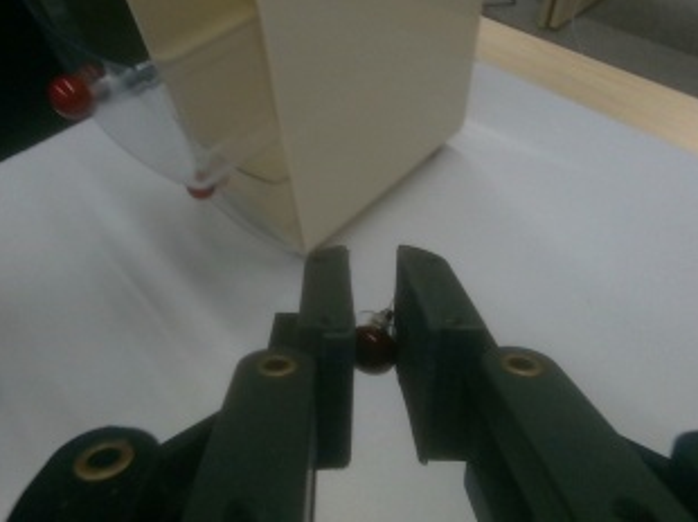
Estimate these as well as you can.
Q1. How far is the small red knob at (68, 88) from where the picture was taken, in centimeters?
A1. 20.3 cm

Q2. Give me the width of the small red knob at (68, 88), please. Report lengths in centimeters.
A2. 1.7 cm

